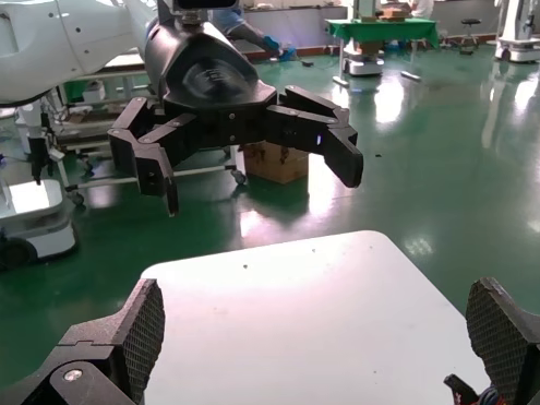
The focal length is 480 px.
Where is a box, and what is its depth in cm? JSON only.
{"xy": [274, 163], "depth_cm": 311.6}
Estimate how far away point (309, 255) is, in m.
1.057
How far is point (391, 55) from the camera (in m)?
7.056
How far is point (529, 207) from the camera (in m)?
2.798
